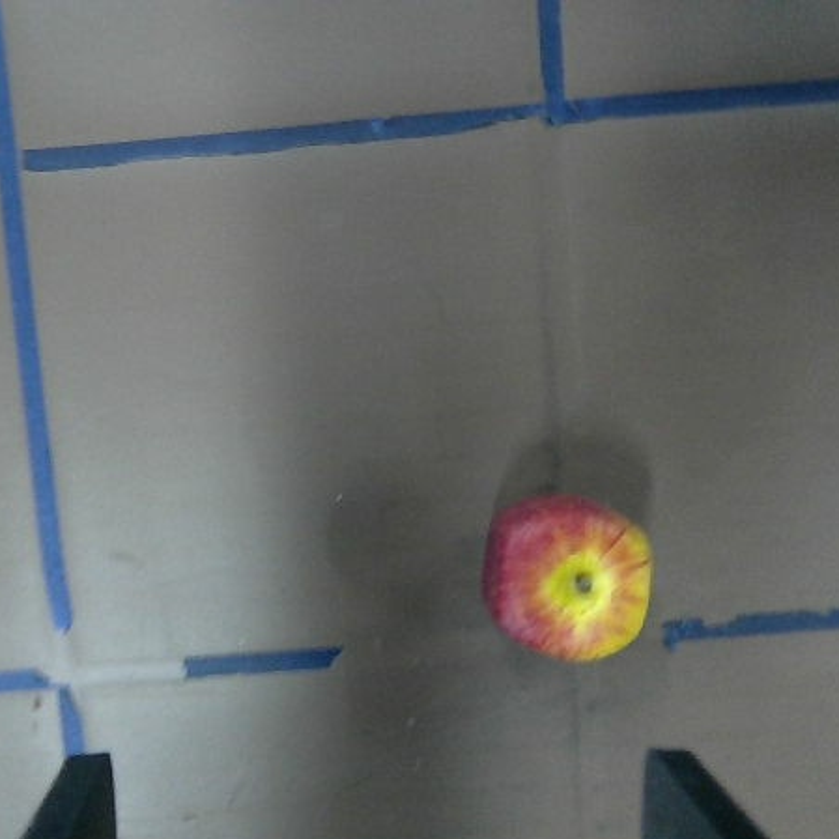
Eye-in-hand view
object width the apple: 0.06 m
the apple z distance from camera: 0.34 m
